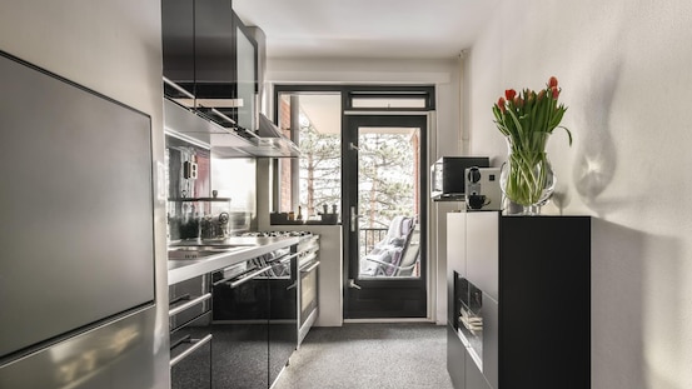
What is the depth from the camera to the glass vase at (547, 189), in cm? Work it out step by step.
Edges: (506, 160), (506, 213)
Physical size parallel to the image plane ≈ 22.3 cm
Apparent size = 213 − 160 = 53 px
Focal length ≈ 380 px
Distance = focal length × physical size ÷ apparent size = 380 × 22.3 ÷ 53 = 159.9 cm
